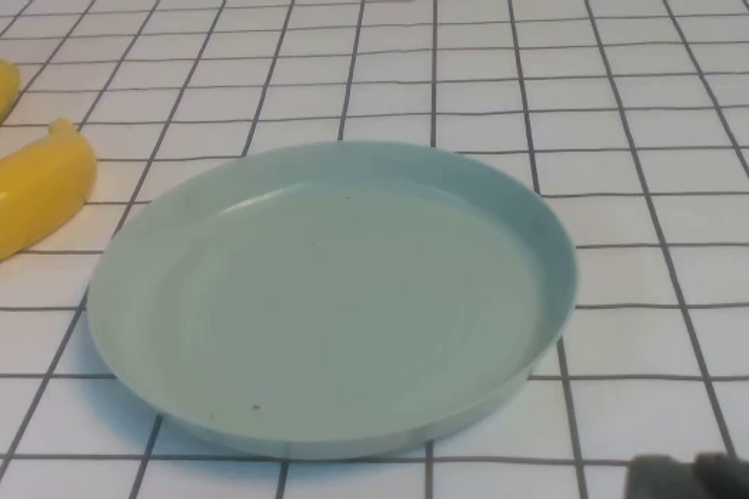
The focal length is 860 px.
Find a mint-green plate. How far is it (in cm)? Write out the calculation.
Location: (329, 293)
Endpoints: (87, 300), (573, 300)
Size in the image = 573 - 87 = 486 px
Physical size ≈ 19.5 cm
Distance = focal length · physical size / size in the image = 860 · 19.5 / 486 = 34.5 cm
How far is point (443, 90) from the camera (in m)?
0.52
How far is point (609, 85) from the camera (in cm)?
51.0
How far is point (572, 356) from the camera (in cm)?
34.2
